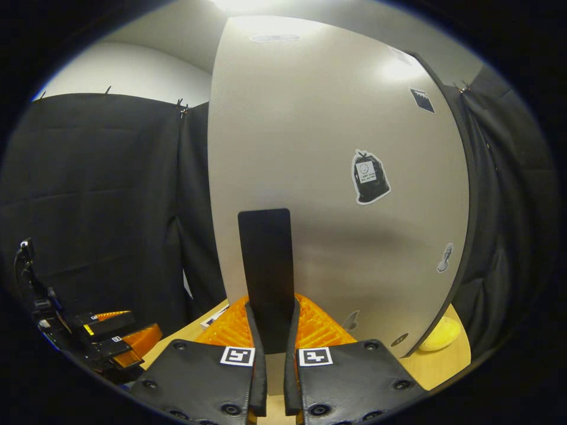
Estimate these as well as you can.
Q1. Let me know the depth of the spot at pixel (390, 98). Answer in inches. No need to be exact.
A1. 5 inches

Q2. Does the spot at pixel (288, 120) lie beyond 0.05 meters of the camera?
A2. yes

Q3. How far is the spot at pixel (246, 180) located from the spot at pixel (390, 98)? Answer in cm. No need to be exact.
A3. 15 centimeters

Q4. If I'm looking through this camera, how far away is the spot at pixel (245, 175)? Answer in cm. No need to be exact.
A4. 13 centimeters

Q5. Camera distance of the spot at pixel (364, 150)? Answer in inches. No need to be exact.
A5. 5 inches

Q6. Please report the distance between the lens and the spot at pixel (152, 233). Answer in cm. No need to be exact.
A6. 69 centimeters

